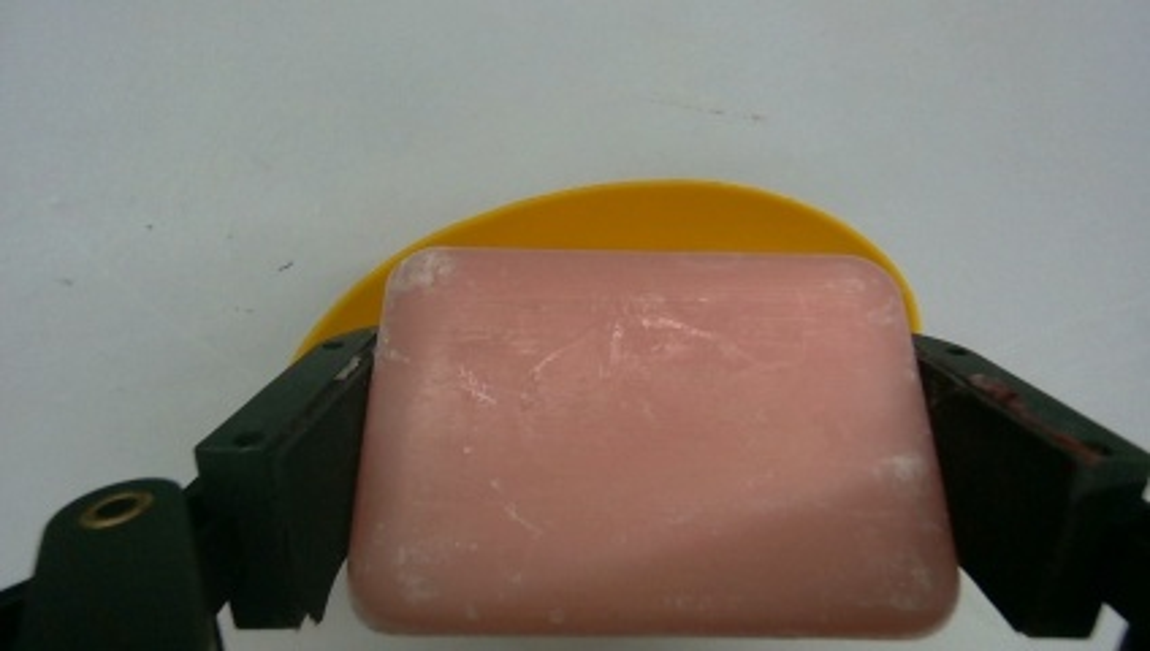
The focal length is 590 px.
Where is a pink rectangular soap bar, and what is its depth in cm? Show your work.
Pixel: (649, 467)
Edge pixels: (365, 441), (932, 445)
Span in the image = sqrt((932 - 365)^2 + (445 - 441)^2) = 567 px
Real span: about 7.3 cm
Distance from the camera = focal length * real span / span in the image = 590 * 7.3 / 567 = 7.6 cm
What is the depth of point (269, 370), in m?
0.164
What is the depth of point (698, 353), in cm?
7.8
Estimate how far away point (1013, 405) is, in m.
0.071
